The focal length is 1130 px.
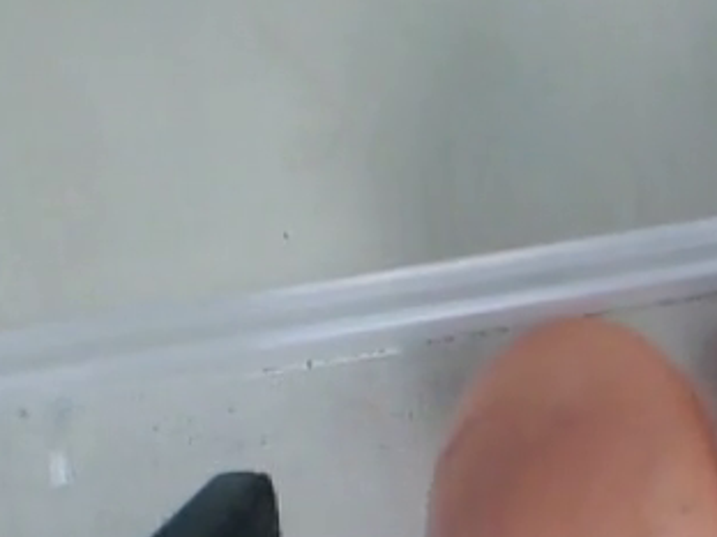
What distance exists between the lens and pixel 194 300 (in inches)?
7.44

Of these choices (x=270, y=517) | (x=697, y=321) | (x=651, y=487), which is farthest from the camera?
(x=697, y=321)

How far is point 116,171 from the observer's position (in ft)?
0.630

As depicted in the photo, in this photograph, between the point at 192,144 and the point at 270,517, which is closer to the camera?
the point at 270,517

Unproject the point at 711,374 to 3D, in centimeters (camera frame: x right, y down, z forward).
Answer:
(5.7, 1.7, 18.1)

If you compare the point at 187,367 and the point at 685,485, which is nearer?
the point at 685,485

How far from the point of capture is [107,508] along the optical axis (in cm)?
18.7

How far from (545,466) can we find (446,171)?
0.065 meters

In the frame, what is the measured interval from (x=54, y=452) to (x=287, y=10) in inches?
3.17

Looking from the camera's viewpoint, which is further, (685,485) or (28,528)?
(28,528)

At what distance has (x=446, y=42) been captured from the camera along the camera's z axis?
0.624 ft

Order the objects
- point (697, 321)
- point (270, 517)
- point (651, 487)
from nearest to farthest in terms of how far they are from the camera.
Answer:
1. point (270, 517)
2. point (651, 487)
3. point (697, 321)

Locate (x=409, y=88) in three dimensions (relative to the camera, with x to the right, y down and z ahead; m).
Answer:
(0.008, -0.030, 0.190)

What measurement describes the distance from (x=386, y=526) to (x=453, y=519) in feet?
0.132

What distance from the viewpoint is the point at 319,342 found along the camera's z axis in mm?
187

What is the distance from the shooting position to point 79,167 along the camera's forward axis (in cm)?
19.3

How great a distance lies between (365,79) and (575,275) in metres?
0.048

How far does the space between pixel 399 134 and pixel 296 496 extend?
0.299 ft

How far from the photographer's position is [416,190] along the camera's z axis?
18.8 cm

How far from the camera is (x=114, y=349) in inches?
7.46

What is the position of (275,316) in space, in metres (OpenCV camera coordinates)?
(-0.013, 0.008, 0.188)

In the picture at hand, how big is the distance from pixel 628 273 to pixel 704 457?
46mm

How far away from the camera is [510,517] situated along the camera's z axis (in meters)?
0.138
